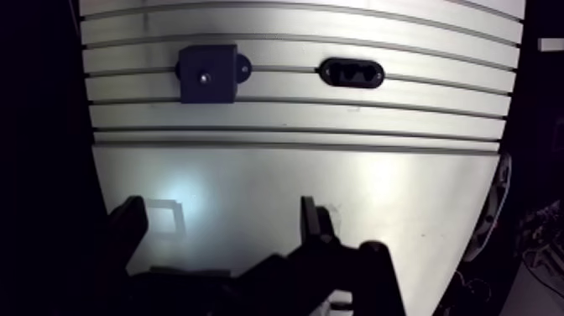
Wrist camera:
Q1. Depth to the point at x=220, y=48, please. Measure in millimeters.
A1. 415 millimeters.

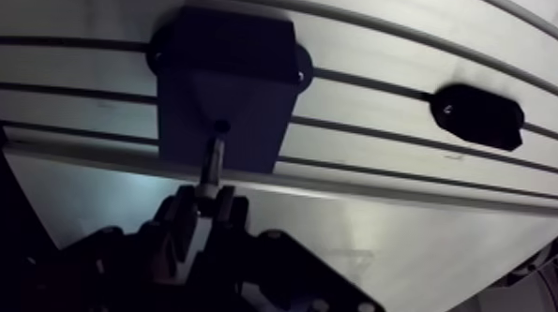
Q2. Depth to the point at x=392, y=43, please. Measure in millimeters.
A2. 238 millimeters.

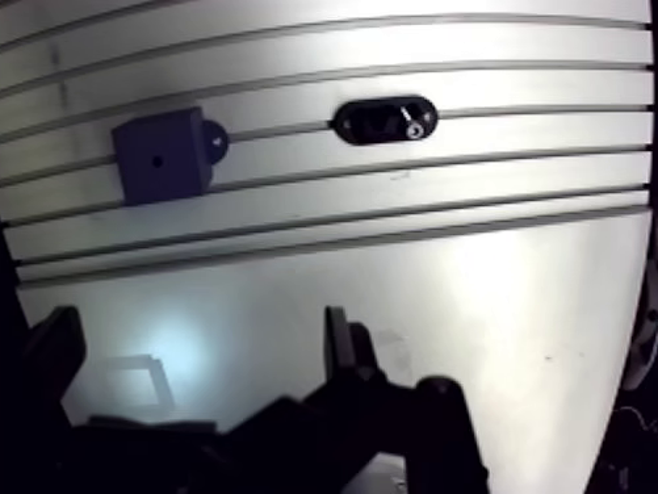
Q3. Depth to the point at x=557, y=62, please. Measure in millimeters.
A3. 492 millimeters.

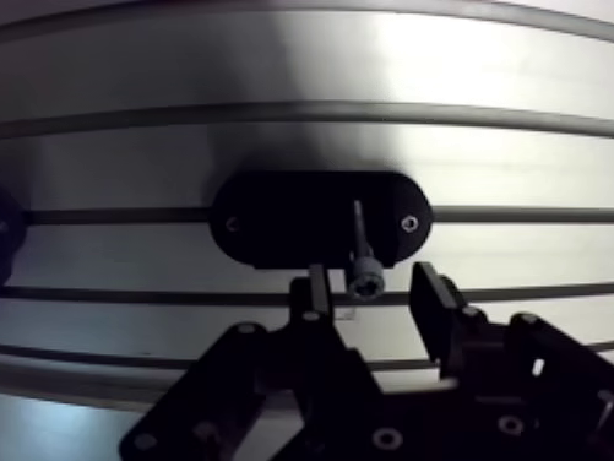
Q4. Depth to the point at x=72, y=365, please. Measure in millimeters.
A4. 274 millimeters.

